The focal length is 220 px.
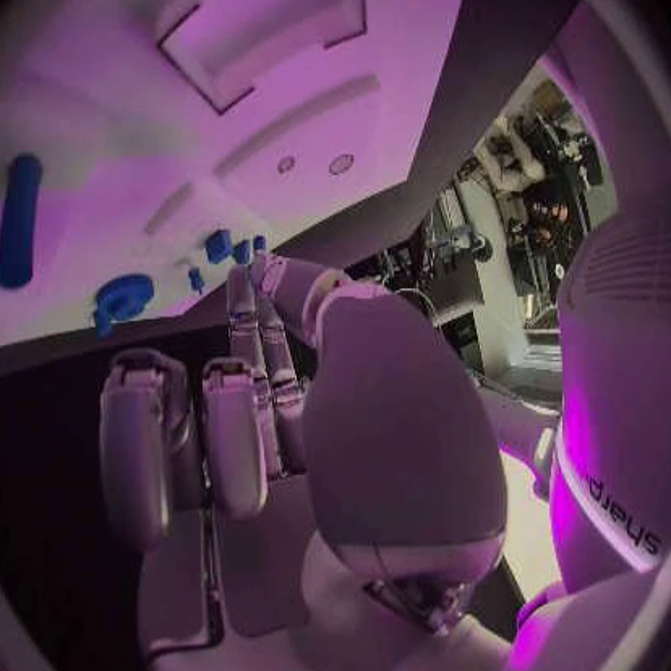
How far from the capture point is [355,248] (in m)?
0.490

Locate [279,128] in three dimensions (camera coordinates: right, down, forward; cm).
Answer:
(-3.2, -9.9, 10.6)

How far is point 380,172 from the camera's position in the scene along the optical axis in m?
0.210

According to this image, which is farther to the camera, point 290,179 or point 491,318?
point 491,318

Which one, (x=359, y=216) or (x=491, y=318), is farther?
(x=491, y=318)

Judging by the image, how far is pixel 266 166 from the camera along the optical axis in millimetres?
130

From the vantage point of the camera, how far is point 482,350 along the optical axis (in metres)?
2.687

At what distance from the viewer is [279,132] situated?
0.108 m

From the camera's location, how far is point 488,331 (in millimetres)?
2645

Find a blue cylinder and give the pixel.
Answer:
[18,217]

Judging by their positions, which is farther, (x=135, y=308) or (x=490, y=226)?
(x=490, y=226)

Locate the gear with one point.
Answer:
[123,295]

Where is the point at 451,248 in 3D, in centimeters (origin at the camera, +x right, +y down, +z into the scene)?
(83.0, -49.9, 139.8)

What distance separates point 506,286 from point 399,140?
132.71 inches

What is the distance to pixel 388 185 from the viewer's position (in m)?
0.250

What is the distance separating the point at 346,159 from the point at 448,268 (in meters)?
1.501

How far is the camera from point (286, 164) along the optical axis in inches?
5.41

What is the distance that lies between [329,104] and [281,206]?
9.9 cm

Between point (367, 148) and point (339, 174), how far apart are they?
32 millimetres
